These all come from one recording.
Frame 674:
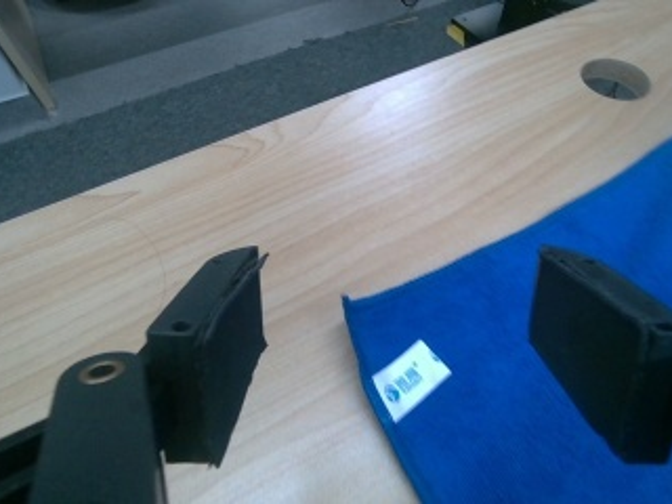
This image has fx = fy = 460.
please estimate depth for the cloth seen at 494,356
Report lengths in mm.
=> 210 millimetres
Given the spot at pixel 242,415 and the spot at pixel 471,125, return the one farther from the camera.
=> the spot at pixel 471,125
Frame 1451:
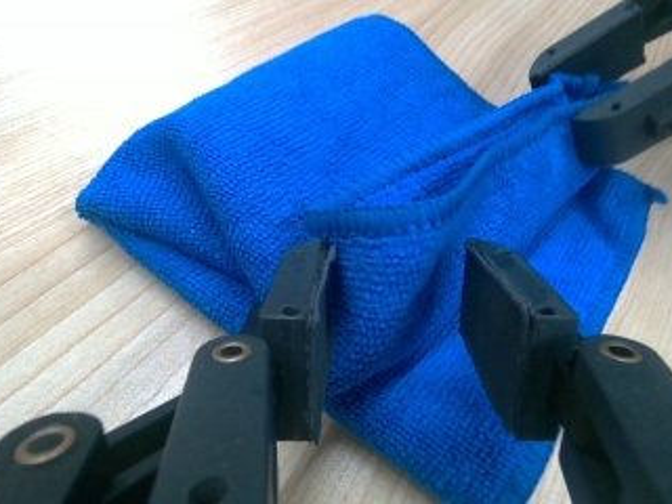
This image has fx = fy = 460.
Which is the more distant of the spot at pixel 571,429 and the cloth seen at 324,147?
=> the cloth seen at 324,147
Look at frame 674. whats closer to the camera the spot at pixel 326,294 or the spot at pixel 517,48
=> the spot at pixel 326,294
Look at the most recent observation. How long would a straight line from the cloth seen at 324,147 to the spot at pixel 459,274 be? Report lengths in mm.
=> 62 millimetres
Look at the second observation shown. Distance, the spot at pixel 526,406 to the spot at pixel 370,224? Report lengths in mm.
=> 44 millimetres
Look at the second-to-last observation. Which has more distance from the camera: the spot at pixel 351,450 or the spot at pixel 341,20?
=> the spot at pixel 341,20
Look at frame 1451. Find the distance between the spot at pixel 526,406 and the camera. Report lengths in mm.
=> 73 millimetres
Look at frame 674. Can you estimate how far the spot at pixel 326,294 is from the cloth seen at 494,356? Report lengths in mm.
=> 86 millimetres
